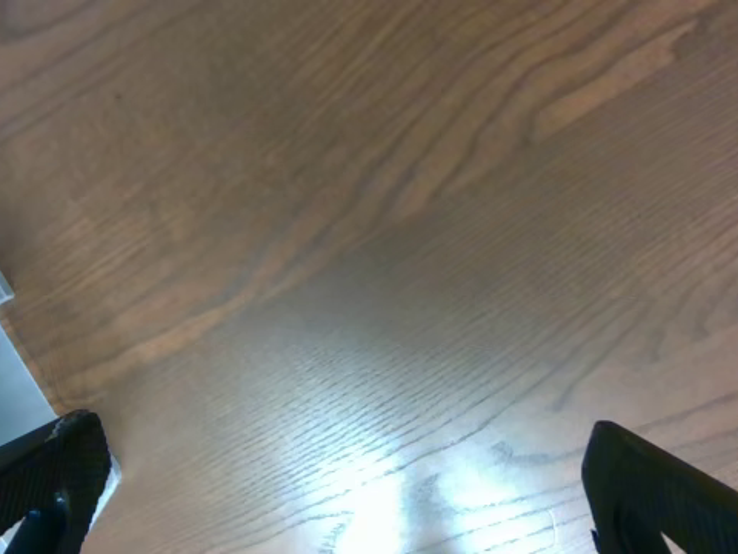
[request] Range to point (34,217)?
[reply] 351 mm
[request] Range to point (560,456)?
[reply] 380 mm
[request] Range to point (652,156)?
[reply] 342 mm
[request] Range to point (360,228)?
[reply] 352 mm
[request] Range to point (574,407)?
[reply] 373 mm
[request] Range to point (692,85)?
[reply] 335 mm
